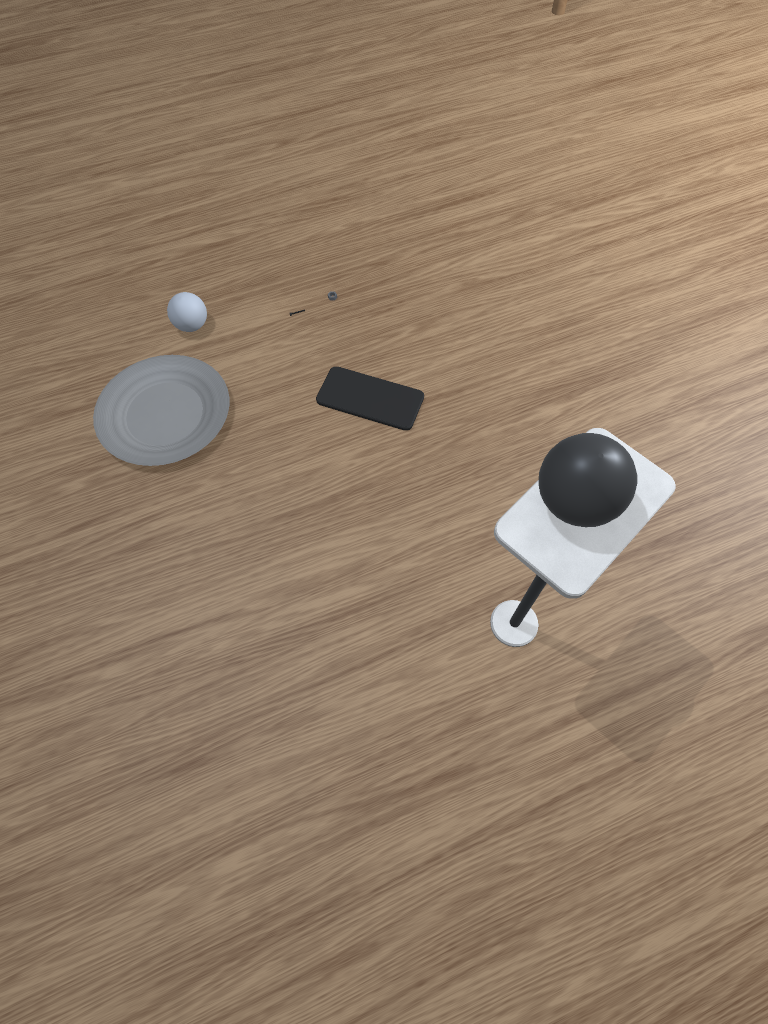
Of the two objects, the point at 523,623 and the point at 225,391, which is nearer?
the point at 523,623

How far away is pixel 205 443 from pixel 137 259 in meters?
0.402

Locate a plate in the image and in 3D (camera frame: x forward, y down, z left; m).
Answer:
(161, 410), at (0.894, -0.144, 0.315)

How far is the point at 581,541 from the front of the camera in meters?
0.463

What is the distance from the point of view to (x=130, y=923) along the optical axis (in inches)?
24.56

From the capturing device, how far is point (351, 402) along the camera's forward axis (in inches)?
35.14

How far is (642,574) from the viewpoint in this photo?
0.783 metres

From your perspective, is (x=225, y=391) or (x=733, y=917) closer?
(x=733, y=917)

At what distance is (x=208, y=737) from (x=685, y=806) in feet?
1.701

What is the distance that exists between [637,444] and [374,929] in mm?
666

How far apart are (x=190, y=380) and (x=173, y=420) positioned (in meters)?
0.069

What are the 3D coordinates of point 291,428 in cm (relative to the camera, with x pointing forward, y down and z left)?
(88.3, -11.7, 13.0)

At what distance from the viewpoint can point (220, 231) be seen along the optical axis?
1.061 m

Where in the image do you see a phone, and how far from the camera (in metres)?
(370, 398), 0.895 metres

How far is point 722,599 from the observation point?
768 mm

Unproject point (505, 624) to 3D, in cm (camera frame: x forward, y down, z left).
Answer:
(74.8, 13.3, -14.4)

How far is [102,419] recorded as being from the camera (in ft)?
2.870

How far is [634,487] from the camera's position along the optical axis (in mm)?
428

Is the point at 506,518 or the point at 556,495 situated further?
the point at 506,518
